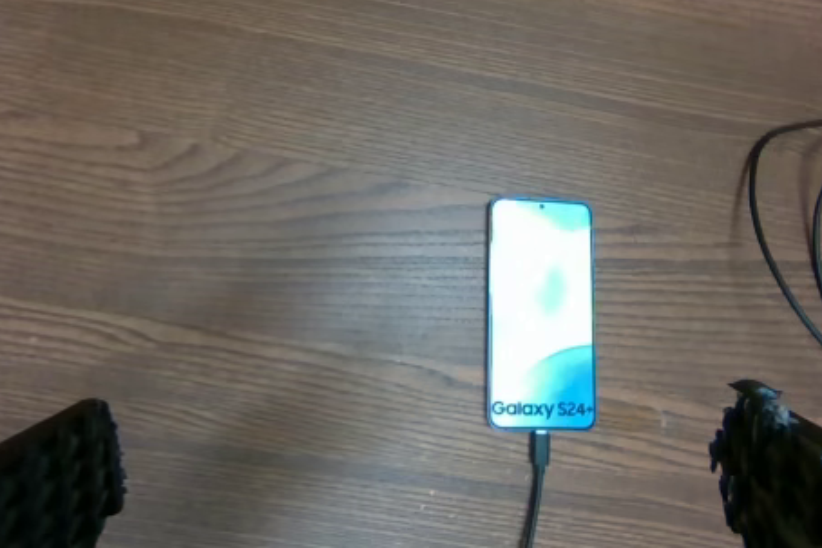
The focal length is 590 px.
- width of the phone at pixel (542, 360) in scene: 3 inches.
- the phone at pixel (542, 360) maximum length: 6 inches.
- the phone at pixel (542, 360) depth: 16 inches.
